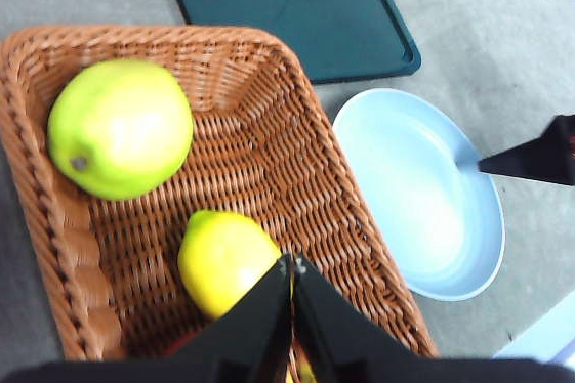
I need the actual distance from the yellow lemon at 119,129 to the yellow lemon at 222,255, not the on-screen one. That's roughly 84 millimetres.
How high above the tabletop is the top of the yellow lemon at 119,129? It reaches 84 millimetres.
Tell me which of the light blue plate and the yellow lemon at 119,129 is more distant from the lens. The light blue plate, I'd say.
